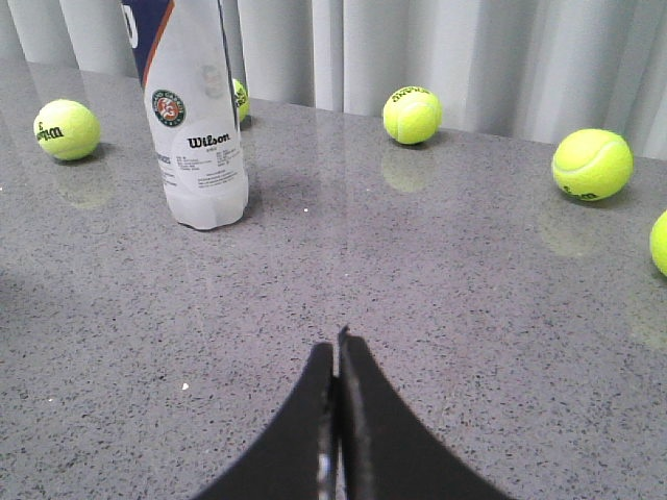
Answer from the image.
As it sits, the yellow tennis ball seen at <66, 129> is 2.5 inches tall.
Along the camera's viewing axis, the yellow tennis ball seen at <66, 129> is 22.2 inches out.
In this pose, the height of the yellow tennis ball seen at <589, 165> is 2.5 inches.
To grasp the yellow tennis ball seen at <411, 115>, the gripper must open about 2.7 inches.
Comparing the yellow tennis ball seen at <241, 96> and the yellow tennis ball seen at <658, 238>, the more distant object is the yellow tennis ball seen at <241, 96>.
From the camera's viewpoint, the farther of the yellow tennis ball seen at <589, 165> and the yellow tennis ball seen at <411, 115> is the yellow tennis ball seen at <411, 115>.
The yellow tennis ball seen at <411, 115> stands 2.5 inches high.
